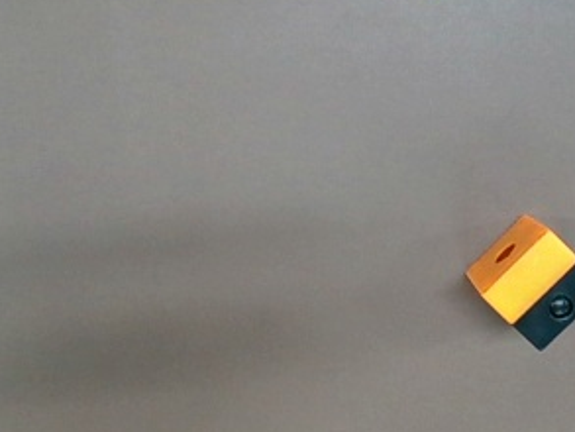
Determine the distance from pixel 212,423 to pixel 277,366.
(A) 17 centimetres
(B) 4 centimetres
(C) 8 centimetres
(C)
Determine the distance from pixel 210,211 to pixel 468,185.
(A) 7 centimetres
(B) 40 centimetres
(C) 12 centimetres
(D) 22 centimetres
(D)
Determine the distance from pixel 330,130 to pixel 195,252.
(A) 10 centimetres
(B) 16 centimetres
(B)
I'd like the distance from the camera to pixel 210,211.
(A) 38 centimetres
(B) 65 centimetres
(B)
the camera and pixel 468,185 less than 98 centimetres apart?
(A) No
(B) Yes
(B)
What's the camera's distance to pixel 212,423?
(A) 18 centimetres
(B) 134 centimetres
(C) 35 centimetres
(D) 68 centimetres
(D)
